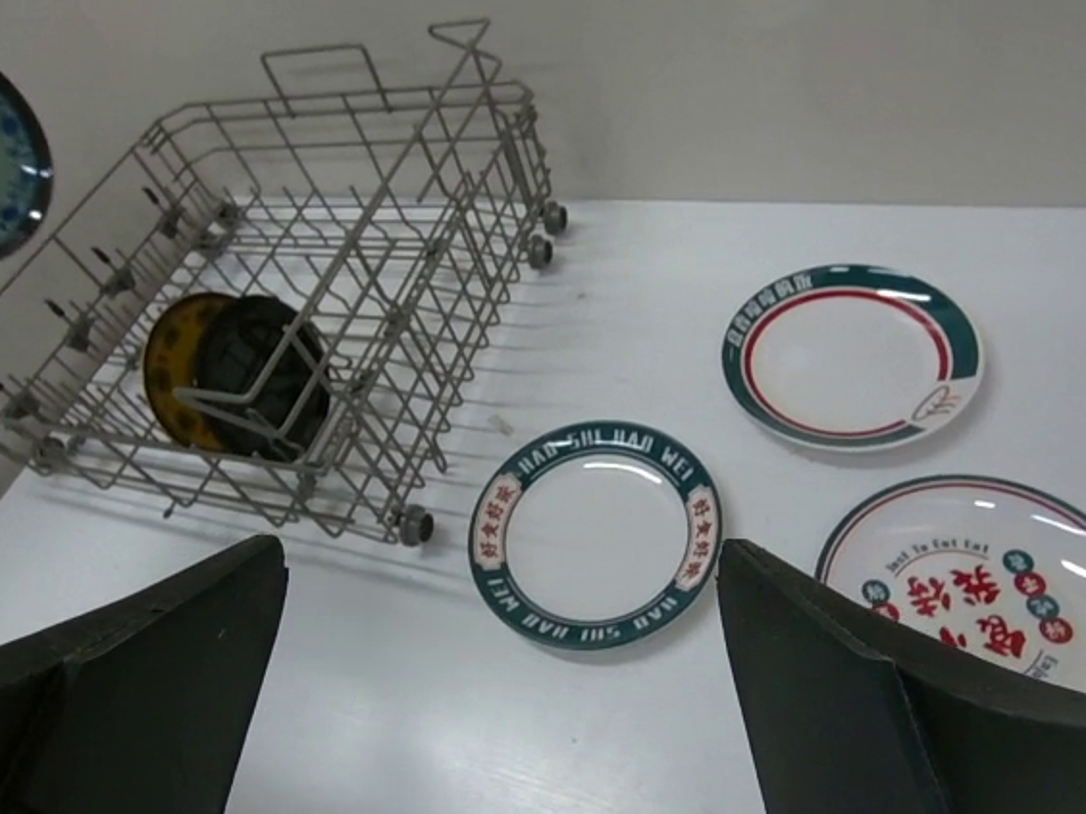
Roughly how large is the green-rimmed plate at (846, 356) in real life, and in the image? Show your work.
Physical span ≈ 19.8 cm
Edges: (723, 357), (982, 357)
Apparent span = 982 - 723 = 259 px
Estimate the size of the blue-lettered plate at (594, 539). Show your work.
Physical span ≈ 19.6 cm
Edges: (470, 535), (721, 535)
Apparent span = 721 - 470 = 251 px
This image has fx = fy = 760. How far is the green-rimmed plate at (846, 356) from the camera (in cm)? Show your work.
Distance from the camera = focal length × physical span / apparent span = 760 × 19.8 / 259 = 58.1 cm
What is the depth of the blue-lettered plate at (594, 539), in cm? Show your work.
Distance from the camera = focal length × physical span / apparent span = 760 × 19.6 / 251 = 59.3 cm
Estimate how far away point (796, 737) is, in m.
0.105
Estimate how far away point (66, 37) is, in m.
0.821
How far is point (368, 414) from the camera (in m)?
0.724
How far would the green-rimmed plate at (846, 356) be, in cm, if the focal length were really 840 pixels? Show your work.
Distance from the camera = focal length × physical span / apparent span = 840 × 19.8 / 259 = 64.2 cm
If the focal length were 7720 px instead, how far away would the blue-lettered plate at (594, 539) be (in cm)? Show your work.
Distance from the camera = focal length × physical span / apparent span = 7720 × 19.6 / 251 = 602.8 cm
